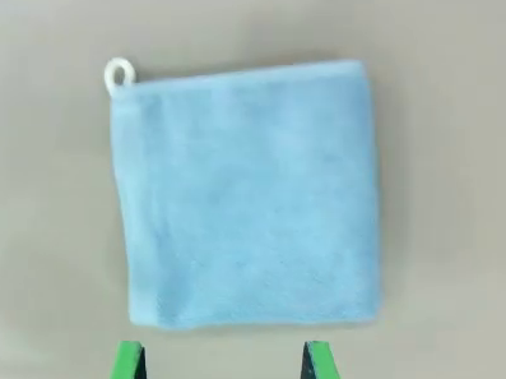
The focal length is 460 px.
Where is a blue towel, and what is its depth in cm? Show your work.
Location: (246, 170)
Opposite edges: (121, 210), (377, 189)
Span in the image = √((377 - 121)² + (210 - 189)²) = 257 px
True span ≈ 18.1 cm
Distance from the camera = focal length × true span / span in the image = 460 × 18.1 / 257 = 32.4 cm
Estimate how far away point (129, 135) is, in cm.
32.0
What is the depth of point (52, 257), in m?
0.37
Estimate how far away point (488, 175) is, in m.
0.27
